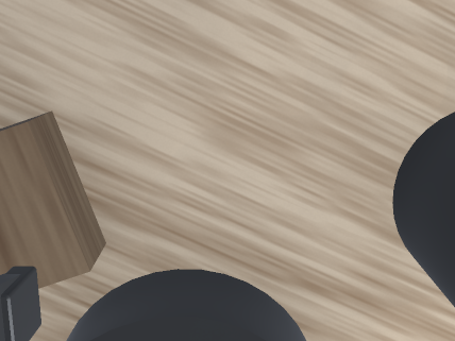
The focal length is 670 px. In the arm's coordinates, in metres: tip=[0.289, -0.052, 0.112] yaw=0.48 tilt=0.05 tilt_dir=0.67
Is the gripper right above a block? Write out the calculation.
Block: pixel (16, 202)
Spot straight below the gripper: (249, 189)
Offset right in the picture ≈ -0.082 m
Offset up in the picture ≈ 0.004 m
Picture right, in the arm's axes = (cos(yaw), sin(yaw)) = (cos(0.48), sin(0.48)) = (0.887, 0.462)
Picture up, in the arm's axes = (-sin(yaw), cos(yaw)) = (-0.462, 0.887)
Move = offset right × picture right + offset up × picture up = -0.082 × (0.887, 0.462) + 0.004 × (-0.462, 0.887) = (-0.075, -0.034) m
New position = tip + move = (0.289, -0.052) + (-0.075, -0.034) = (0.214, -0.086) m
Length of the move = √((-0.075)² + (-0.034)²) = 0.082 m
Lined up (within 0.02 m)? 0.082 ≥ 0.02, so no
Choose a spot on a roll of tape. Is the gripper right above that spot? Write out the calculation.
Roll of tape: pixel (177, 335)
Spot straight below the gripper: (249, 189)
Offset right in the picture ≈ -0.027 m
Offset up in the picture ≈ -0.040 m
Picture right, in the arm's axes = (cos(yaw), sin(yaw)) = (cos(0.48), sin(0.48)) = (0.887, 0.462)
Picture up, in the arm's axes = (-sin(yaw), cos(yaw)) = (-0.462, 0.887)
Move = offset right × picture right + offset up × picture up = -0.027 × (0.887, 0.462) + (-0.040) × (-0.462, 0.887) = (-0.005, -0.048) m
New position = tip + move = (0.289, -0.052) + (-0.005, -0.048) = (0.284, -0.100) m
Length of the move = √((-0.005)² + (-0.048)²) = 0.048 m
Lined up (within 0.02 m)? 0.048 ≥ 0.02, so no
